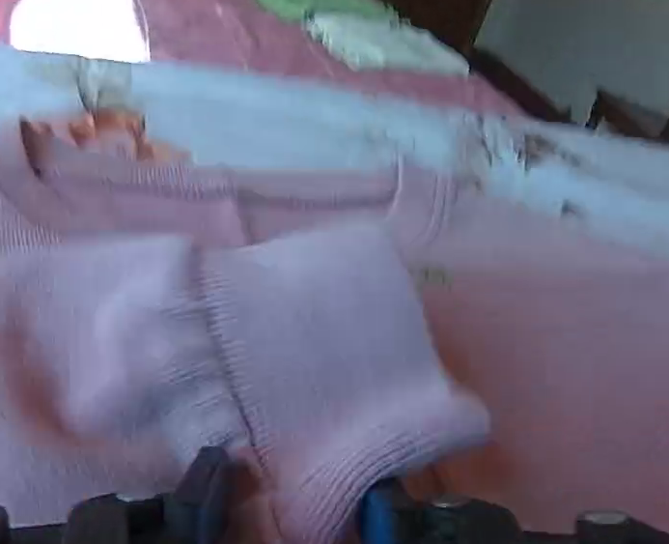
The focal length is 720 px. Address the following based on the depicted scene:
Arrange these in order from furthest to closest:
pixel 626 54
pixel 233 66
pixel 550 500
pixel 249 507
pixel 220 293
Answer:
pixel 626 54 > pixel 233 66 > pixel 550 500 > pixel 220 293 > pixel 249 507

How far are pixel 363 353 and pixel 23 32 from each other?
3.037 feet

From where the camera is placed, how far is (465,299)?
265 mm

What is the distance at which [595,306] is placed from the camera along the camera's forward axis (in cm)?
29.5

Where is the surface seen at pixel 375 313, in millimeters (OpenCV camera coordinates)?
(10, 10, 177)

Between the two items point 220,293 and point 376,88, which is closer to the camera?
point 220,293

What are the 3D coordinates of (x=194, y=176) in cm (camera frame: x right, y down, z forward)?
(-5.4, -3.8, 27.7)

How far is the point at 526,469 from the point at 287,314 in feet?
0.30

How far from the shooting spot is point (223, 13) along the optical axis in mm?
1242

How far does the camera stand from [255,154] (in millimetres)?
307

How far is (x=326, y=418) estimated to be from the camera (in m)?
0.15

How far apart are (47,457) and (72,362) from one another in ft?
0.09

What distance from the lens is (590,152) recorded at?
0.46 m

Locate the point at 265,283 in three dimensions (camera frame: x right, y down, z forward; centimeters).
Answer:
(-1.7, 0.3, 17.5)

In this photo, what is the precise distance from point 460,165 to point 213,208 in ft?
0.52

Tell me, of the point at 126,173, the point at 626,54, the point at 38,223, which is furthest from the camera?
the point at 626,54

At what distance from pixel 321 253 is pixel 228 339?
0.127 feet

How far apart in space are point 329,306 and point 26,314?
0.257 feet

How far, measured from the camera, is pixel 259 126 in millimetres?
329

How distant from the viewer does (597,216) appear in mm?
385

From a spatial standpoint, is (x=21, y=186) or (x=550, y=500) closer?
(x=550, y=500)

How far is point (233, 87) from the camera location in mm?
350

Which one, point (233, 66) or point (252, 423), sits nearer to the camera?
point (252, 423)
